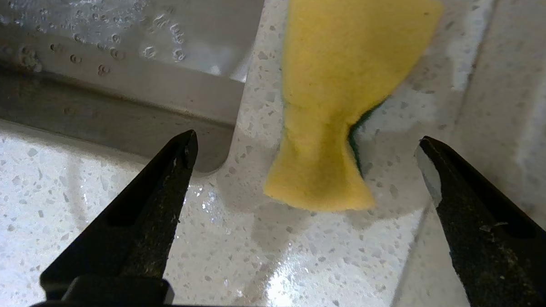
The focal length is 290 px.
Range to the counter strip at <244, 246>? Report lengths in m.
around 0.145 metres
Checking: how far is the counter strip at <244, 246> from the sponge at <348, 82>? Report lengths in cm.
around 9.1 centimetres
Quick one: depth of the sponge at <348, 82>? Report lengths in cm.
around 11.8 centimetres
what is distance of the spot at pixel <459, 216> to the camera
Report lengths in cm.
around 8.9 centimetres
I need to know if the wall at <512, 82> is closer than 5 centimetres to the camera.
no
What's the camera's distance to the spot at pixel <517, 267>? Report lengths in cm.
around 6.5 centimetres
